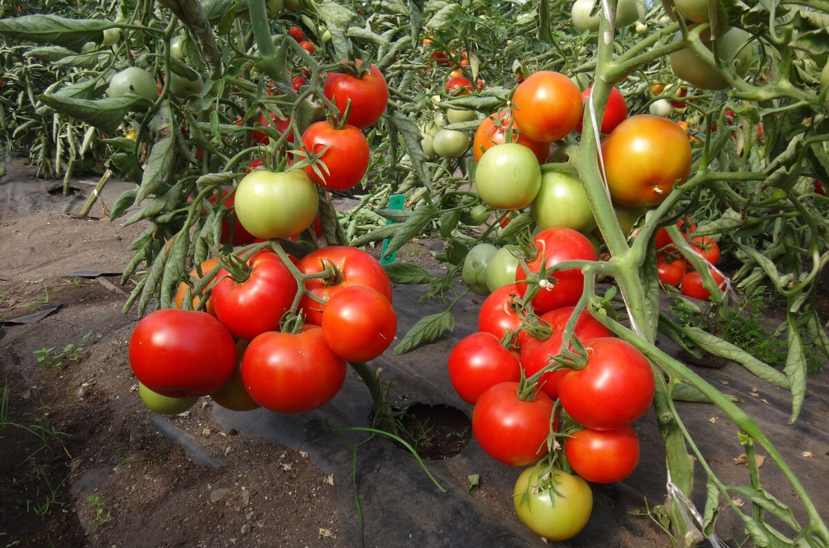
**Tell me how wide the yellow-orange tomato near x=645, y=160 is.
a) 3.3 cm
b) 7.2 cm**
b

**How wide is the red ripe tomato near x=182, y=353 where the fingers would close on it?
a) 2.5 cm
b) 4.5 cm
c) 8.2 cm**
c

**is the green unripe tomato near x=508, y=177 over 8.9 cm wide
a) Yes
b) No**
b

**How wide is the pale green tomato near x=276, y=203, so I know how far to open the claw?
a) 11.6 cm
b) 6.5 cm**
b

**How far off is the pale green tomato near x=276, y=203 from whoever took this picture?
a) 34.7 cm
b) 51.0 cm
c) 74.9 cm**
b

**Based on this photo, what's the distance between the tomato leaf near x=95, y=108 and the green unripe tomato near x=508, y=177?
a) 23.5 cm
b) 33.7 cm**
b

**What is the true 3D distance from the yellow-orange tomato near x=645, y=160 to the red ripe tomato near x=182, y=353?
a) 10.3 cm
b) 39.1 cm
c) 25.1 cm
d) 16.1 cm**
b

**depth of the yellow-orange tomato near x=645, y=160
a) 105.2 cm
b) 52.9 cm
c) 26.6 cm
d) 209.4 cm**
b

